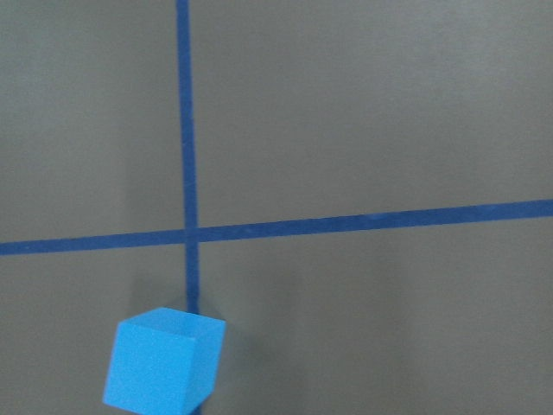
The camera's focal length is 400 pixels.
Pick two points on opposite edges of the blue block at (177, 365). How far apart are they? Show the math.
Actual size: about 6.7 cm
Edge pixels: (113, 353), (215, 373)
Size in the image = sqrt((215 - 113)^2 + (373 - 353)^2) = 104 px
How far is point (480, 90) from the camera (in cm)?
24.5
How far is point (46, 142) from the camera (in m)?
0.31
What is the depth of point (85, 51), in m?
0.31
